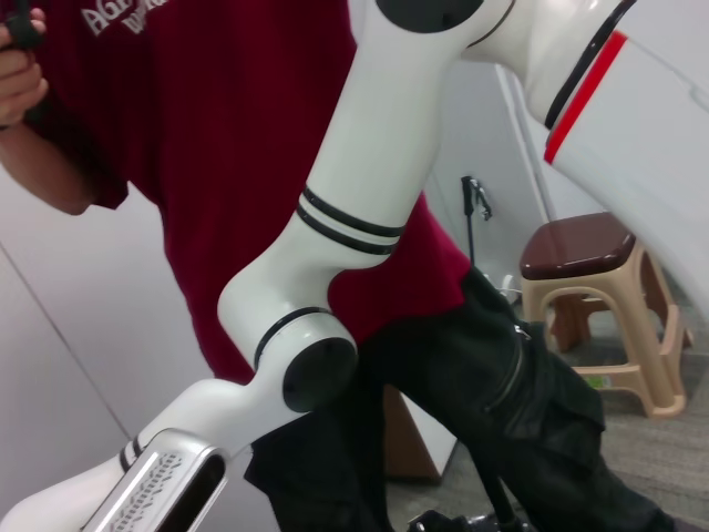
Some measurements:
Comparing point (510,187) with point (121,275), the nearer to the camera is point (121,275).
From the viewpoint of this photo, point (116,306) is 129 cm away.
Straight-line distance, point (526,212) to point (145,340): 133 cm.
Given point (145,340) and point (526,212), the farther one from the lens is point (526,212).
Point (677,130) lies at roughly 30 cm from the camera.
Measured from the camera, point (452,456) is 191 cm away.
